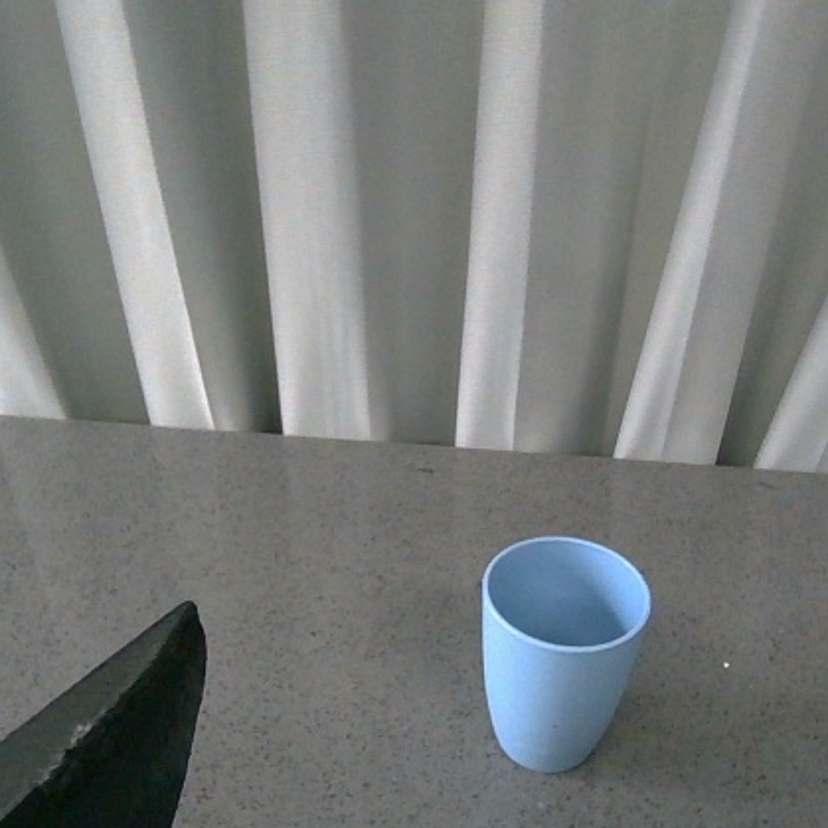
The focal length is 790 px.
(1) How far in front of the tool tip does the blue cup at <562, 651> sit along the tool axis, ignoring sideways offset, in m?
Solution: 0.173 meters
